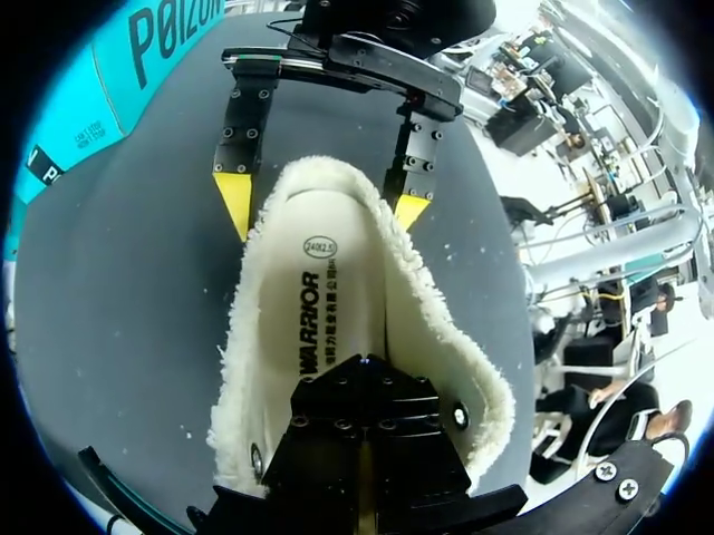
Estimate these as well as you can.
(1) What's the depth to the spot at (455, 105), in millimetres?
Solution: 96 millimetres
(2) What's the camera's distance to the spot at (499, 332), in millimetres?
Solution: 190 millimetres
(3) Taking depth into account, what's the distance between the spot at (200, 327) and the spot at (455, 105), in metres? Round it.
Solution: 0.19 metres
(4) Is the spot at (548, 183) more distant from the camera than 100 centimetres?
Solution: yes
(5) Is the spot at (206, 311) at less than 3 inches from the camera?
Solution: no
